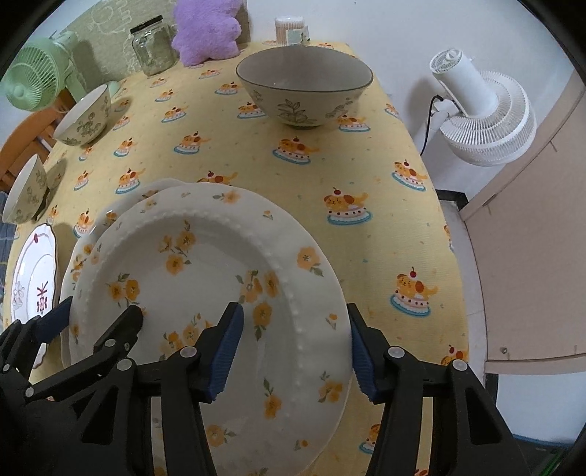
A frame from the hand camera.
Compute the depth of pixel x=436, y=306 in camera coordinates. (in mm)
150 mm
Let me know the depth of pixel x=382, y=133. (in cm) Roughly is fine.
21 cm
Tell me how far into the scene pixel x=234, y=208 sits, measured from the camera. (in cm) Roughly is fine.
13 cm
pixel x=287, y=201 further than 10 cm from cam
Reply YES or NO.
YES
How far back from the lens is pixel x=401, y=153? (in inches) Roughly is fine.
8 in
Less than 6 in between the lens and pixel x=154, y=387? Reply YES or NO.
YES
